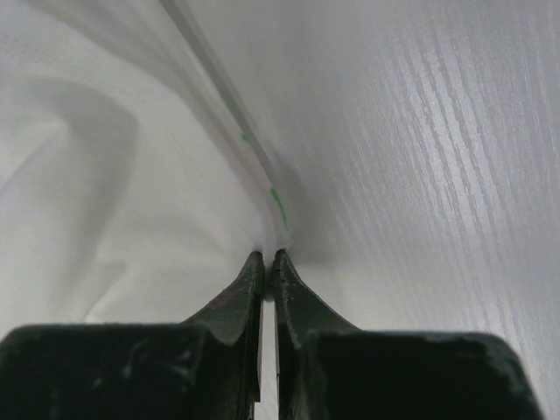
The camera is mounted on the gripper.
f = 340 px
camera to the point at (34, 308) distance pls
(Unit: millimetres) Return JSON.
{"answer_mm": 176}
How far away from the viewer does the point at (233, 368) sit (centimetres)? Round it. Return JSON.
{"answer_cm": 5}
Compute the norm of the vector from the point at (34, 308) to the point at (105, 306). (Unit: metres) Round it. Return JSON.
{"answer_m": 0.04}
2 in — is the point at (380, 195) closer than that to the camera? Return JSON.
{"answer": false}
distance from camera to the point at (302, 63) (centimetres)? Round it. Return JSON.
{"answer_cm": 12}
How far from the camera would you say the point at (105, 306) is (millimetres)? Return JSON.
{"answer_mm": 172}
